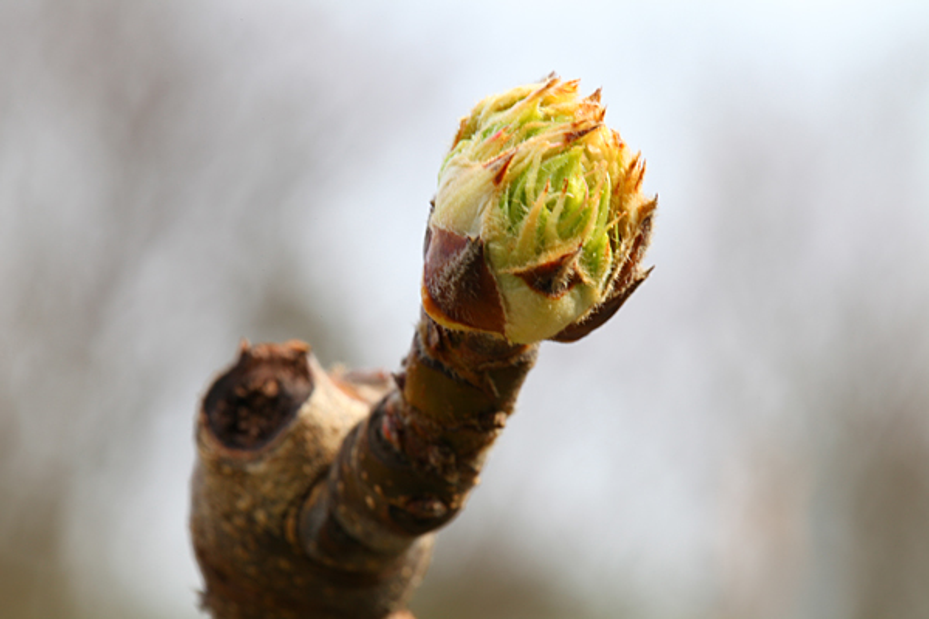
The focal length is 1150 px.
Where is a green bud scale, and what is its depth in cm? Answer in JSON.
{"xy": [534, 220], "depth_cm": 5.8}
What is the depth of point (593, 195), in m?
0.06
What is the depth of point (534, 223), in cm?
5.9
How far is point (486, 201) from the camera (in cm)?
6.0
